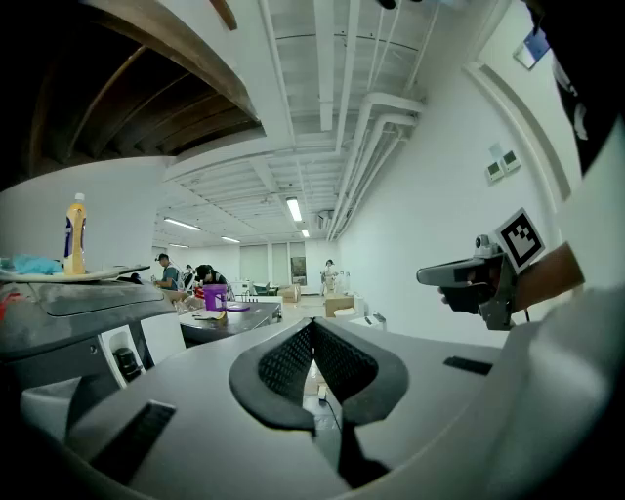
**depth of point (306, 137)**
1317mm.

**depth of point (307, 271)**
5005mm.

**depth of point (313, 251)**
5167mm.

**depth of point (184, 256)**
4722mm.

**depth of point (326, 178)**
2477mm.

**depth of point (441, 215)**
909mm.

